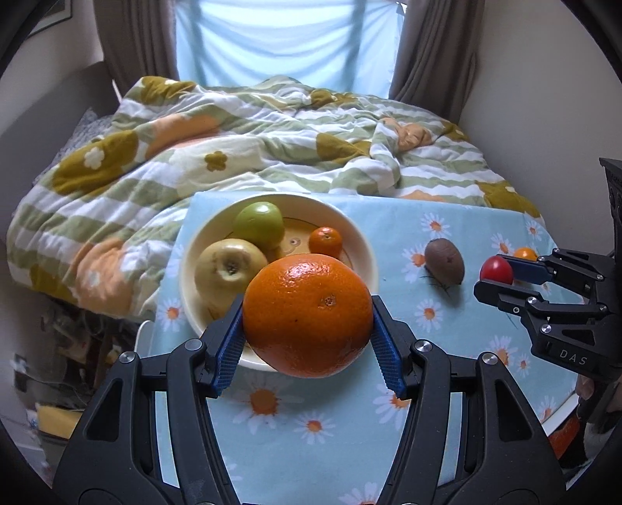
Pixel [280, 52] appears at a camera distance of 106.8 cm.
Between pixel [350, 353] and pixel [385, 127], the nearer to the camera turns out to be pixel [350, 353].
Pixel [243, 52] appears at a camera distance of 104.0 cm.
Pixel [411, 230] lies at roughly 31.5 cm from the camera.
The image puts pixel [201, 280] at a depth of 18.7 cm.
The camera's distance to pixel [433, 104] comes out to 116.5 cm.
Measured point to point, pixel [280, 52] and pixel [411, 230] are 133.3 cm apart.
